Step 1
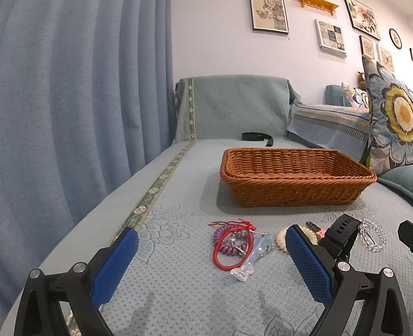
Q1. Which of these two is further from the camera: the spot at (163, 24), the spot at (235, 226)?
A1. spot at (163, 24)

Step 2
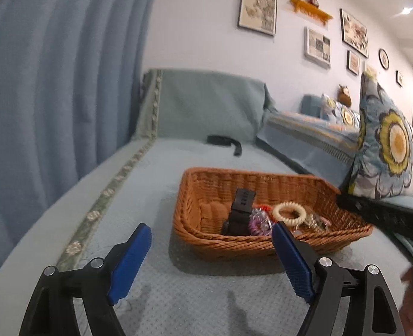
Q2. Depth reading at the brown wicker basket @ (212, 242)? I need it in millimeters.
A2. 161

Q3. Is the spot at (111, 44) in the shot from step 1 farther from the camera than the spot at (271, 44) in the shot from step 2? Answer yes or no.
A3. no

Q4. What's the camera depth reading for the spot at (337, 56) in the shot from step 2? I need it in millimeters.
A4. 1180

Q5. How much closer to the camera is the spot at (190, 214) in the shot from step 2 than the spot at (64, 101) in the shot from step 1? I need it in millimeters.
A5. 124

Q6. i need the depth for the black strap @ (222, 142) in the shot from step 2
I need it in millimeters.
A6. 995

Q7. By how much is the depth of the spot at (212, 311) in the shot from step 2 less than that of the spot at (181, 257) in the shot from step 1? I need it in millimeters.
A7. 60

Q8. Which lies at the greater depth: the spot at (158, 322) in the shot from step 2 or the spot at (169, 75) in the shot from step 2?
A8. spot at (169, 75) in the shot from step 2

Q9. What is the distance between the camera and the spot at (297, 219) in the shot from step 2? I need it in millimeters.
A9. 251

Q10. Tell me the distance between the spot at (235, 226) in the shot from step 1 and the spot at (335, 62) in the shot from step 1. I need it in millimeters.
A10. 1757

